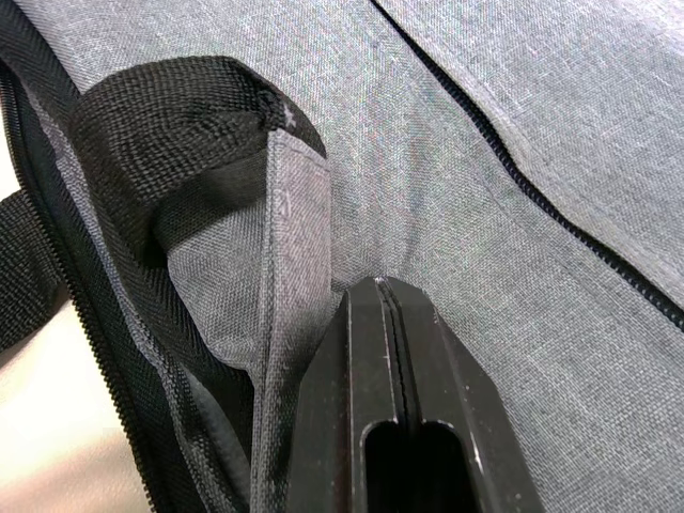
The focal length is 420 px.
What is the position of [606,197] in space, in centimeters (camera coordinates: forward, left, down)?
(10.1, -6.4, -1.4)

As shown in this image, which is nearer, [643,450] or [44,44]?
[643,450]

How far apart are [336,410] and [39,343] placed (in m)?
0.085

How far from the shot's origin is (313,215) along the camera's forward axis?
9.0 centimetres

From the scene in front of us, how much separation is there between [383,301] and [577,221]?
0.056 metres

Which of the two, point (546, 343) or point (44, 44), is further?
point (44, 44)

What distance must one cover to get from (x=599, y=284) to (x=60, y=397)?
0.129 metres

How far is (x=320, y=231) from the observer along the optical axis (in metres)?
0.091

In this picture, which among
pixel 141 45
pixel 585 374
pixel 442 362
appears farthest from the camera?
pixel 141 45

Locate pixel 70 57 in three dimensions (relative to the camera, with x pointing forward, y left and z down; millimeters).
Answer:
(117, 77, -56)

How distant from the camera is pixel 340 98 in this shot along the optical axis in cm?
11.5

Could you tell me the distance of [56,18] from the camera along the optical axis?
0.120 meters

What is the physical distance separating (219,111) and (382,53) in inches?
2.16

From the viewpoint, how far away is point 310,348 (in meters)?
0.081

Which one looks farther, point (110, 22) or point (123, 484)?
point (110, 22)

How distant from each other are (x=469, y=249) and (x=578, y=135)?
0.045 metres

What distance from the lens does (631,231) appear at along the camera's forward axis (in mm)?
96

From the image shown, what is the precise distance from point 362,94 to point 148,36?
0.212 feet

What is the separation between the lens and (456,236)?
0.101 meters

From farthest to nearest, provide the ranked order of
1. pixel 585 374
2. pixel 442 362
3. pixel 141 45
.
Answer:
pixel 141 45, pixel 585 374, pixel 442 362

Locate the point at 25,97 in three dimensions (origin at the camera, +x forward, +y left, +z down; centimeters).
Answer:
(11.4, 8.7, -4.3)

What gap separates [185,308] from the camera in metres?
0.100

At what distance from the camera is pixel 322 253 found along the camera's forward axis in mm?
91
